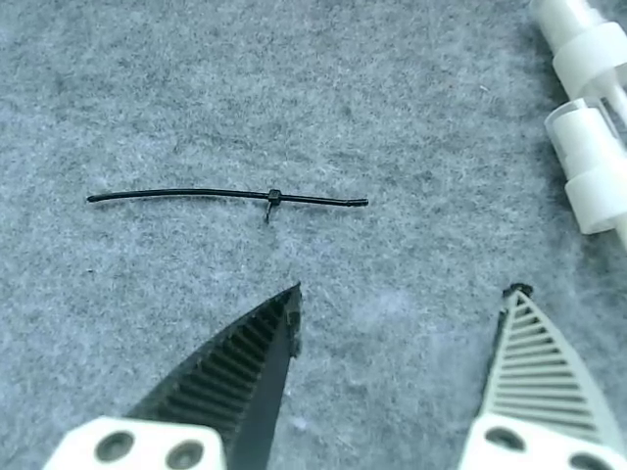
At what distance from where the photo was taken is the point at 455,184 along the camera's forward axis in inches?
6.21

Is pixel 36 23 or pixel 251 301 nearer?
pixel 251 301

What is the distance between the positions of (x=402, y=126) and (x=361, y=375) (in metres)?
0.091

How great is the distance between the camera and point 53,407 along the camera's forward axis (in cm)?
15.8

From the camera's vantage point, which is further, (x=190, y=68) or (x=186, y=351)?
(x=190, y=68)

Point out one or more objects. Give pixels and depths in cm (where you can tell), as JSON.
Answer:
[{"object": "thin black cable tie", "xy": [274, 196]}, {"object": "spray tops", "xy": [593, 109], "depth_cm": 14.3}]

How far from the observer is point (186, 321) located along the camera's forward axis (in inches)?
6.25

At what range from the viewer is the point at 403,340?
147 millimetres

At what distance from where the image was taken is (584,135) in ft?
0.460

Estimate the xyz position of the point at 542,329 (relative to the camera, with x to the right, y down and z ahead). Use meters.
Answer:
(0.055, 0.023, 0.107)

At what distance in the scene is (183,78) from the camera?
18.5cm

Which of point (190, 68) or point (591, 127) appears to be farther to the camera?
point (190, 68)

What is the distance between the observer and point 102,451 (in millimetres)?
73

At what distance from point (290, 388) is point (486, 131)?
4.48 inches

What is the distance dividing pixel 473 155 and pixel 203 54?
117 millimetres

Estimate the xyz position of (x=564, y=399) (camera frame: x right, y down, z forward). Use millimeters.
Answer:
(48, 31, 85)

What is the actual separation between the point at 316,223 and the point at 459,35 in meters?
0.093

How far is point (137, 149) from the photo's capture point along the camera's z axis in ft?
0.590
